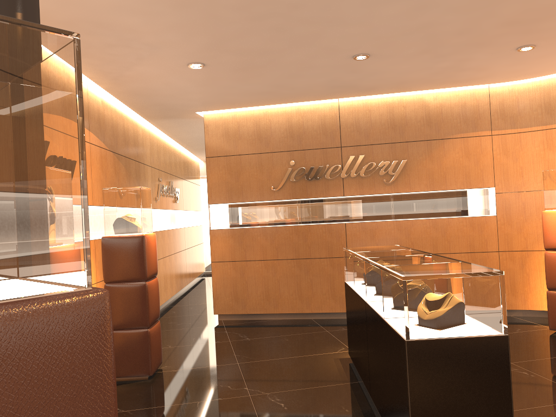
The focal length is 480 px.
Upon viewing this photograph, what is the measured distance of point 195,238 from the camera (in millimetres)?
12760

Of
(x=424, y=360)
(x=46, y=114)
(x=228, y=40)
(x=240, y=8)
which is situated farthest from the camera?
(x=228, y=40)

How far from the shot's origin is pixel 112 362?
3.05 feet

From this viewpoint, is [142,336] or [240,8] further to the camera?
[142,336]

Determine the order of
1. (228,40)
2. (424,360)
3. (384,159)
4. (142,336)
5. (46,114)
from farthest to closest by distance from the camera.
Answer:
(384,159) → (142,336) → (228,40) → (424,360) → (46,114)

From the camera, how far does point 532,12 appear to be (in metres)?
4.31

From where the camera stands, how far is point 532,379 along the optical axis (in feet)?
14.4

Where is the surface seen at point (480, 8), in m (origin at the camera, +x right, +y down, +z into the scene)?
(1.75, -1.73, 4.17)

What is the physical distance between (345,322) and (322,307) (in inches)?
18.0

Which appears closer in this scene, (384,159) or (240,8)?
(240,8)

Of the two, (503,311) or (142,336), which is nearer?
(503,311)

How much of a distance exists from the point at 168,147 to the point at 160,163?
31.6 inches

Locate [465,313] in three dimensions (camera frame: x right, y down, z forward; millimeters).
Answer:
(1099, 612, 2820)

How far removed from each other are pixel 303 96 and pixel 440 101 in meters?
1.99

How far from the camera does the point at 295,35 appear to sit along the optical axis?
14.9ft

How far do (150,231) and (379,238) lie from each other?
347 centimetres

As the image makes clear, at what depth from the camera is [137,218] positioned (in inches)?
197

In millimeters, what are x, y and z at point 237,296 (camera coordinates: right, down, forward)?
(-635, 1377, 7560)

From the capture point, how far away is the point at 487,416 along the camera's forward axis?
2806 millimetres

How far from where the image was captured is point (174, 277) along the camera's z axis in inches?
391

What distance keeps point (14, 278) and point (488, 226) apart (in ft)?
22.9

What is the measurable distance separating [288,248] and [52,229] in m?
6.58

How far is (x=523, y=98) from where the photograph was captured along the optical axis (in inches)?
266
